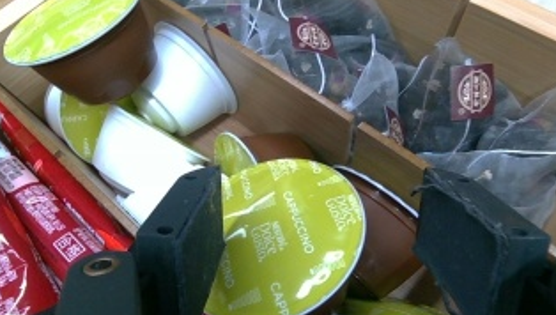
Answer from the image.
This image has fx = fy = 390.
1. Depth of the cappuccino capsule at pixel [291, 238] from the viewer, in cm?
10.0 centimetres
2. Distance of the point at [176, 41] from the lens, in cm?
17.0 centimetres
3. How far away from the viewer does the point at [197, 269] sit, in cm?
7.3 centimetres
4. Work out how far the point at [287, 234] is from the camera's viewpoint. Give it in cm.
10.1 centimetres
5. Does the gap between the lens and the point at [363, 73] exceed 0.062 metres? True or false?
true
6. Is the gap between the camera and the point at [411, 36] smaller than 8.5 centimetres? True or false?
false
